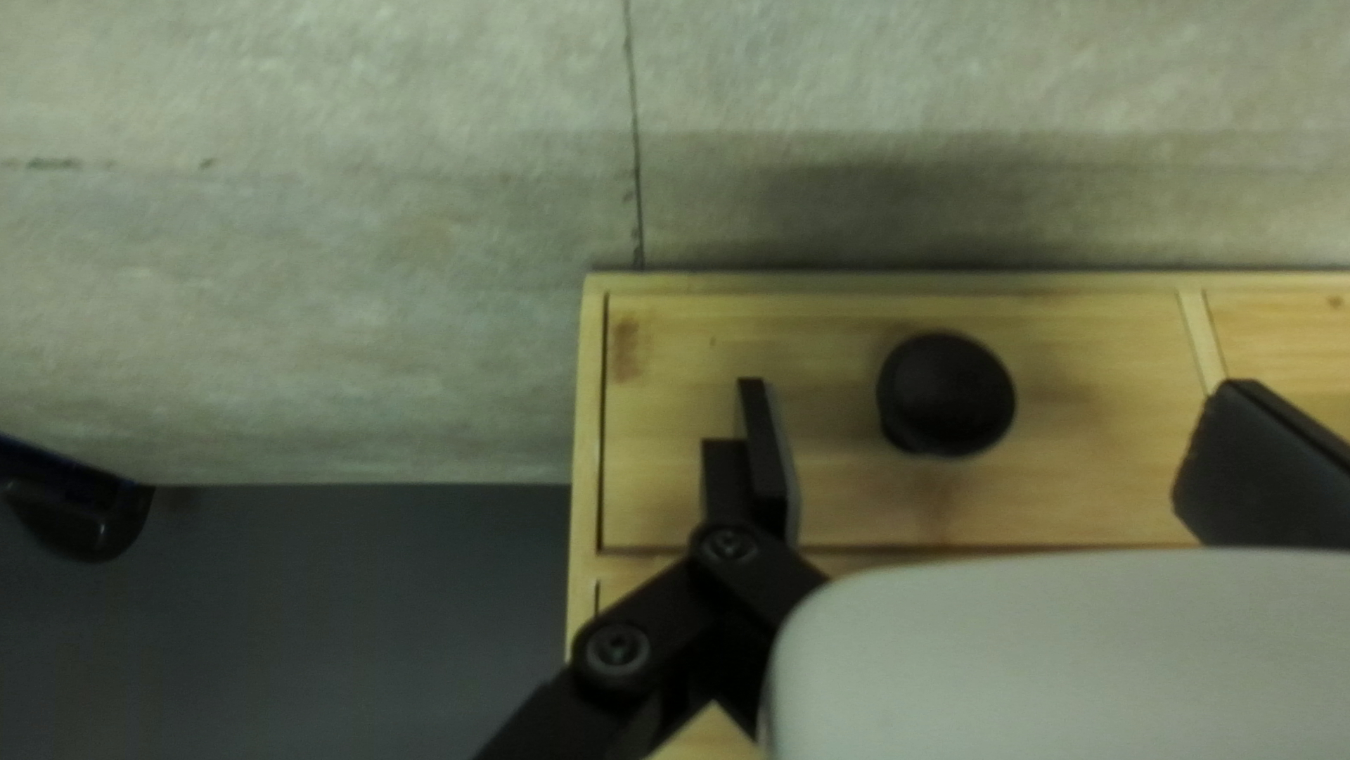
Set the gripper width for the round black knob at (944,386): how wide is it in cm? 3.0 centimeters
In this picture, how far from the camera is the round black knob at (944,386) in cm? 16.9 centimeters
